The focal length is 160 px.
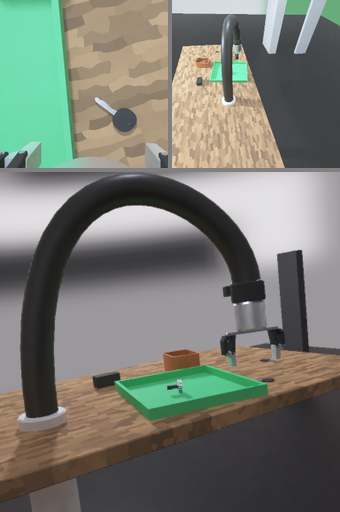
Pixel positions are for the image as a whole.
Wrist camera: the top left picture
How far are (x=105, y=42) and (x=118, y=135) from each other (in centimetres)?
11.3

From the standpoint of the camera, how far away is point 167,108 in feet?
0.62

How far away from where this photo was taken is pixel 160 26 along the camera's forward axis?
18.4 centimetres

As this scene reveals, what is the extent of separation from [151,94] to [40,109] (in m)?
0.13

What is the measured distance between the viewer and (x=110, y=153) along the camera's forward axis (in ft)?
0.65

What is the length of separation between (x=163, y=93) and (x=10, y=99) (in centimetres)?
18.1

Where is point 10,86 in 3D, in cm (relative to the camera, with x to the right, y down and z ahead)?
(-8.5, 0.3, 19.7)

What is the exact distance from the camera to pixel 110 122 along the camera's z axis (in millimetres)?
195

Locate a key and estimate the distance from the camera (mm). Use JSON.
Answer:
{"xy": [120, 117], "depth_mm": 191}

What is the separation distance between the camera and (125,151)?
0.20 meters

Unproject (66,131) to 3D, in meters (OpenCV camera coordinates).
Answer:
(-0.018, 0.051, 0.177)

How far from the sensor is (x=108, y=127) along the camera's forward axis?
0.643 feet

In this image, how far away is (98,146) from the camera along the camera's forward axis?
7.81 inches

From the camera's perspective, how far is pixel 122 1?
0.18 metres

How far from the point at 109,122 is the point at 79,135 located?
40 mm
